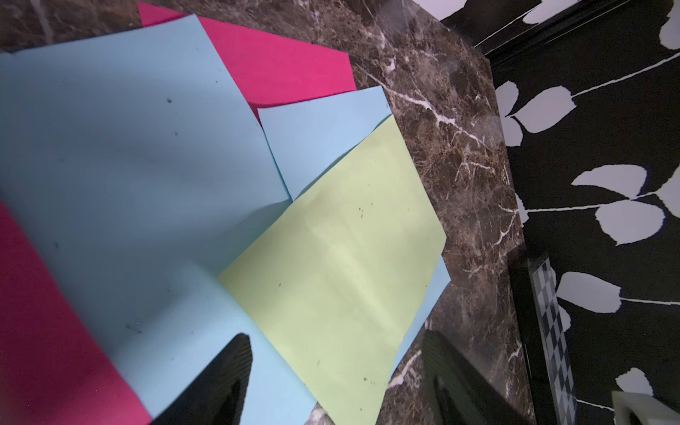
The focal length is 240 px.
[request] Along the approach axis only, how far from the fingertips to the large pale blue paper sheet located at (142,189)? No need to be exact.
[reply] ~4 centimetres.
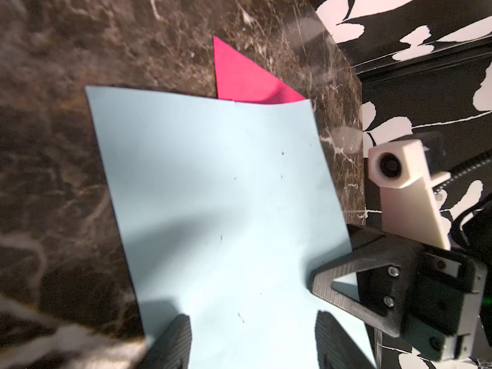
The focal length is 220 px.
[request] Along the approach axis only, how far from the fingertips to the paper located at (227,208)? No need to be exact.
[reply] ~4 centimetres.
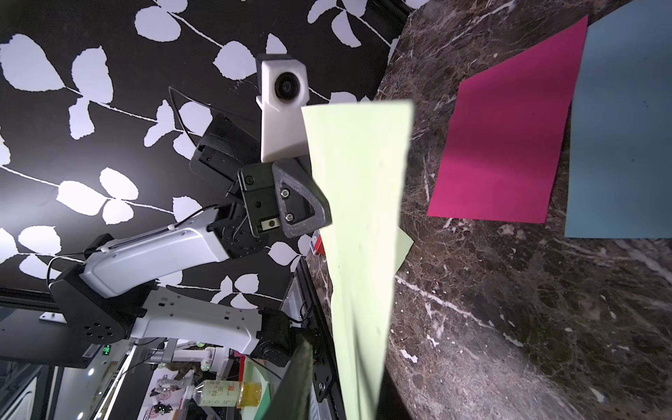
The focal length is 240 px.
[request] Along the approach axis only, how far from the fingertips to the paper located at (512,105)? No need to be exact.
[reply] ~26 centimetres.
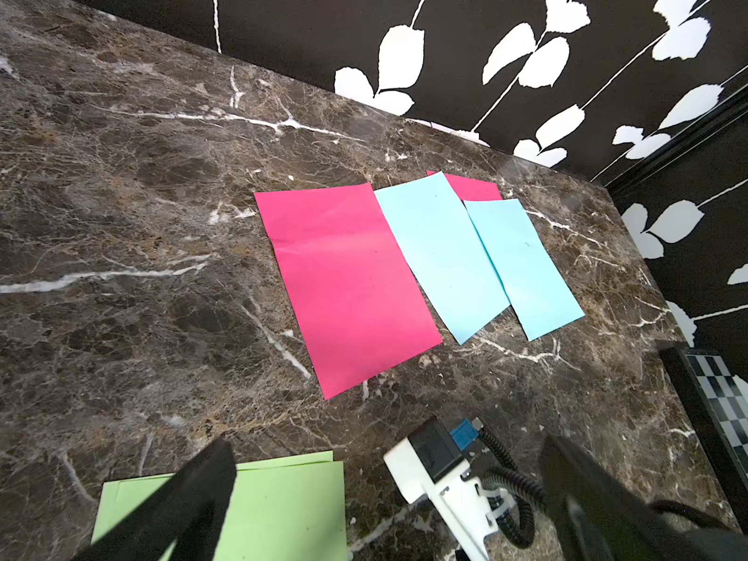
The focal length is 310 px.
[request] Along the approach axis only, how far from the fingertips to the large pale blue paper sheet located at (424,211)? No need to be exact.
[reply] ~37 centimetres.
